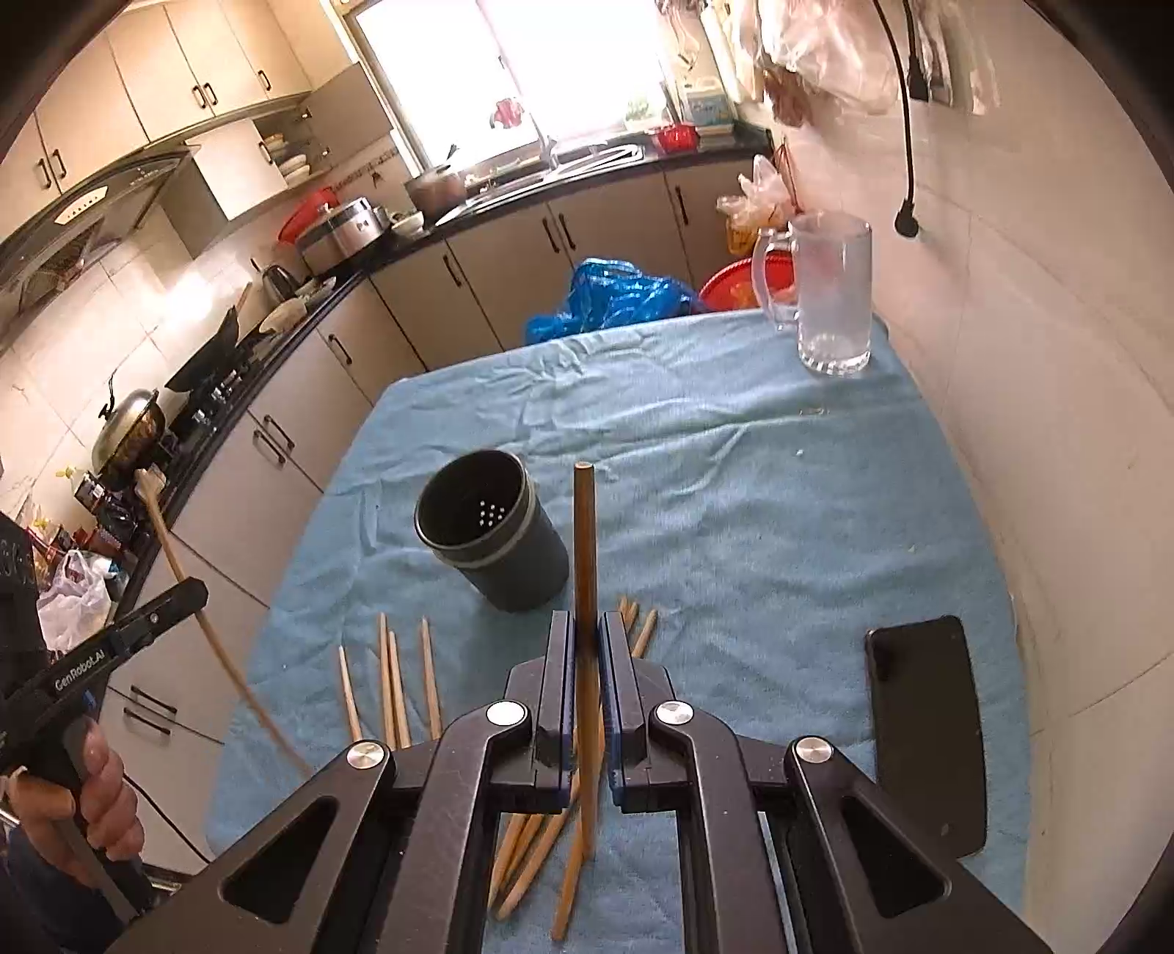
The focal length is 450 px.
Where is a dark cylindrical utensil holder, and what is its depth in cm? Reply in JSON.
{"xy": [478, 498], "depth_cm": 32.2}
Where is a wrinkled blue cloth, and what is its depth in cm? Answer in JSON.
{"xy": [789, 511], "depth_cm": 31.6}
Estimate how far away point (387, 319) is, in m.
1.494
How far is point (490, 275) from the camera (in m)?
1.372
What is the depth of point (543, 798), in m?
0.066
